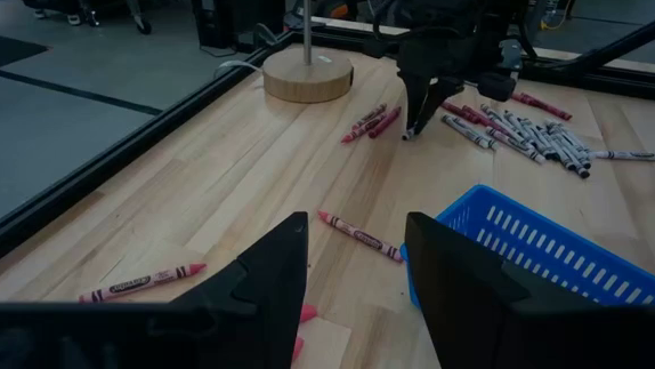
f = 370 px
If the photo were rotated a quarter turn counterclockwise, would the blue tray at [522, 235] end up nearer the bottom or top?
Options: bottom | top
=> top
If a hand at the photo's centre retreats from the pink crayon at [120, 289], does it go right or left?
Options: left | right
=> right
